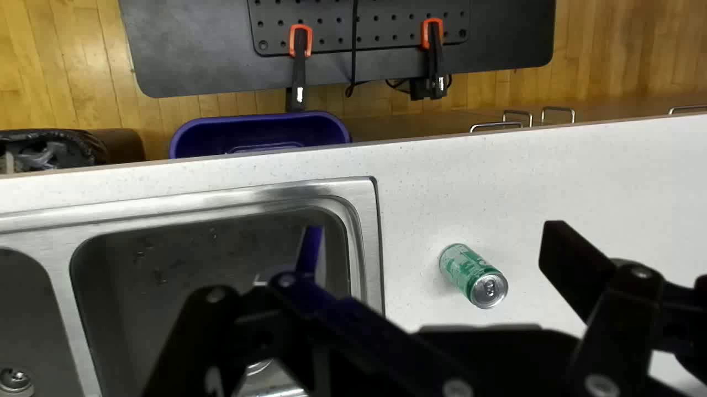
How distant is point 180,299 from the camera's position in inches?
26.64

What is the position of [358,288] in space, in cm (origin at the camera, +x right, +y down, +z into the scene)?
(0.2, 14.2, 60.2)

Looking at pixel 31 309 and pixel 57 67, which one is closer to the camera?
pixel 31 309

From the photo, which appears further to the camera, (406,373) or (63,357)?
(63,357)

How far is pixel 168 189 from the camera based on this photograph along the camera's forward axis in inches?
19.96

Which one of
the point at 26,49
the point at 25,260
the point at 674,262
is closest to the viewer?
the point at 25,260

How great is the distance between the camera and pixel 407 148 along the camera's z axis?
22.28 inches

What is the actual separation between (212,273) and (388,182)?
1.123ft

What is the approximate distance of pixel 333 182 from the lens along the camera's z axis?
0.551 meters

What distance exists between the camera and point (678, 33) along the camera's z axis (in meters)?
1.579

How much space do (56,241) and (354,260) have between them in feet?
1.262

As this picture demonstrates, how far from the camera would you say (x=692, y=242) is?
736 millimetres

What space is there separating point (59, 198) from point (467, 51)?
568 millimetres

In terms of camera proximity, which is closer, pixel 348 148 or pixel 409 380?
pixel 409 380

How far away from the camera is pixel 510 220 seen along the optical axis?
2.079 ft

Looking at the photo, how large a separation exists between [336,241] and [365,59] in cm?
26.7

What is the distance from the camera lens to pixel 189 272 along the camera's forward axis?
0.668m

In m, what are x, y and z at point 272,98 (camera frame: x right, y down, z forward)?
(-0.279, -0.316, 1.330)

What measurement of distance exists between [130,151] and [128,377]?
2.094 ft

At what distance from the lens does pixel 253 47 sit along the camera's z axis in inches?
20.54

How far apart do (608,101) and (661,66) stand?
0.267 metres

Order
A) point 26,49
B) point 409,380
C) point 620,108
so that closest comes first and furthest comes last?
point 409,380
point 26,49
point 620,108

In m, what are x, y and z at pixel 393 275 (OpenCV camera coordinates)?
(0.055, 0.125, 0.612)
